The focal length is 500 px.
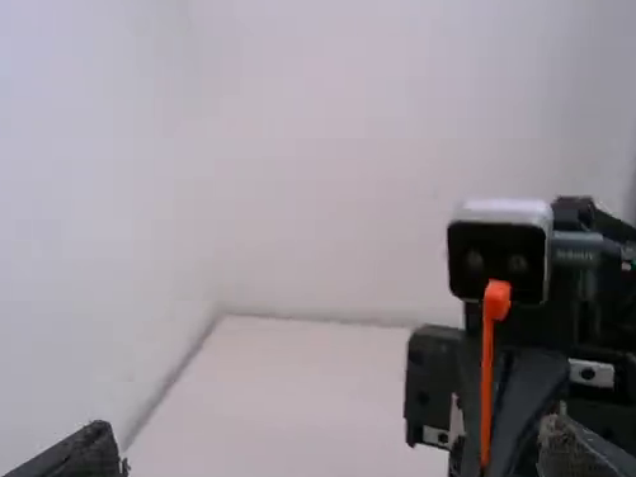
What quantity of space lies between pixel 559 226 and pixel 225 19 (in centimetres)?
82.3

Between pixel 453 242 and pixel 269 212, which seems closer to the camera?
pixel 453 242

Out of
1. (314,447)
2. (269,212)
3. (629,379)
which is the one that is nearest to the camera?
(629,379)

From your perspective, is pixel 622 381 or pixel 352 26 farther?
pixel 352 26

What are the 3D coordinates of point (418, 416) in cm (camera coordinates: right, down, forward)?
(5.1, 9.0, 24.5)

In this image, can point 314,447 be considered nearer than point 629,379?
No

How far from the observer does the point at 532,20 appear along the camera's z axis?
2.661 ft

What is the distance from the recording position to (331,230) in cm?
98.3

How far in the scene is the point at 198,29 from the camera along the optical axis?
2.976ft

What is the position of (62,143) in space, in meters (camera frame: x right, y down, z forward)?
(-0.300, -0.111, 0.591)

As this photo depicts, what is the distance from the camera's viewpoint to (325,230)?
0.99 m

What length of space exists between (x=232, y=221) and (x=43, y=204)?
18.60 inches

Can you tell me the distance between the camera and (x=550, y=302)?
0.22m

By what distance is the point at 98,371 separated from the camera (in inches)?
25.77

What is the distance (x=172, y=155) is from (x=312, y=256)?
0.33m

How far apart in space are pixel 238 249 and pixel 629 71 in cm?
76.9

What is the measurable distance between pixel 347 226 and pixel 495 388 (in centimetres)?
79.0

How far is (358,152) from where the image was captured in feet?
3.04

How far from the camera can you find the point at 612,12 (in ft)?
2.58

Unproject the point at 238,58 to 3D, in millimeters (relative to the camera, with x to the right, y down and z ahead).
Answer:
(-144, -323, 912)

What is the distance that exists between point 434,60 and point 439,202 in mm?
250

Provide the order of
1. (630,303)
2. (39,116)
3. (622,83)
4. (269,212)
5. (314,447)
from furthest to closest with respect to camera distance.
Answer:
(269,212) > (622,83) > (314,447) > (39,116) > (630,303)

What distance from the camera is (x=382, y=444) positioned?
2.265ft
